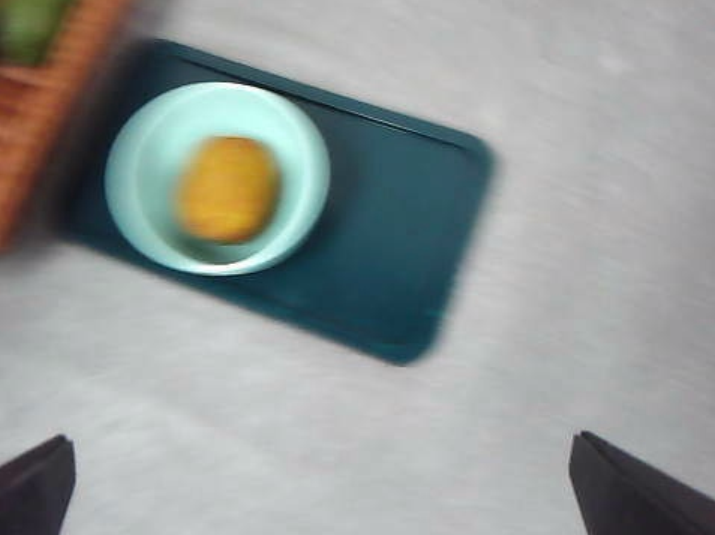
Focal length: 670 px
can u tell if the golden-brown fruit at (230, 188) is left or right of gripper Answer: Left
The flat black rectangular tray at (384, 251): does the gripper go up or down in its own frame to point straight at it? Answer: Down
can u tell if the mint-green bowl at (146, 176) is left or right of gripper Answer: Left
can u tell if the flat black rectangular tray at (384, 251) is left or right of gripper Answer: Right
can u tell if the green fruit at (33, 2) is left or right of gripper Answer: Left
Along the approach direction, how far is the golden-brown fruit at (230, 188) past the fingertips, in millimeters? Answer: 290 millimeters
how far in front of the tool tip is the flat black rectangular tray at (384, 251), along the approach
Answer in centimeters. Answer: 31.0 centimeters
